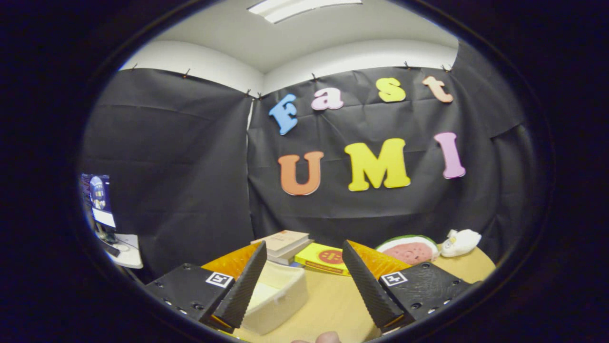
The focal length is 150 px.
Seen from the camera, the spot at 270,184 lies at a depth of 111.9 centimeters.
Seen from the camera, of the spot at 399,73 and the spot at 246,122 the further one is the spot at 246,122.
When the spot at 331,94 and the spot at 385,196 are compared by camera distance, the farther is the spot at 331,94.
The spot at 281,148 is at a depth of 113.1 centimeters.
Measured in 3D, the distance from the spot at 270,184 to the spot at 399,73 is 144.5 centimeters.
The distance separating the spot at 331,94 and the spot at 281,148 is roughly 61.1 centimeters.
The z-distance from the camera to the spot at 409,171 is 73.8 centimeters.
